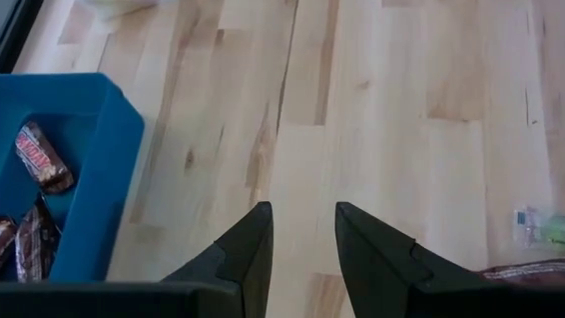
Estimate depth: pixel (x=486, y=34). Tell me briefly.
Estimated at 29.8 centimetres.
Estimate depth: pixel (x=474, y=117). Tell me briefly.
Estimated at 27.6 centimetres.
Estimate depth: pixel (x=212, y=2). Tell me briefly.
Estimated at 37.5 centimetres.
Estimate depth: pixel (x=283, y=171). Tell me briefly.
Estimated at 29.2 centimetres.
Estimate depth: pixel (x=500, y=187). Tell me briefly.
Estimated at 25.5 centimetres.
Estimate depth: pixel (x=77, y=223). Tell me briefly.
Estimated at 24.8 centimetres.
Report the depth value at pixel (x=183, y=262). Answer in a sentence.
It's roughly 28.2 centimetres from the lens.
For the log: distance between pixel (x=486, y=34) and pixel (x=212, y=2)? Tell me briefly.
About 28.9 centimetres apart.
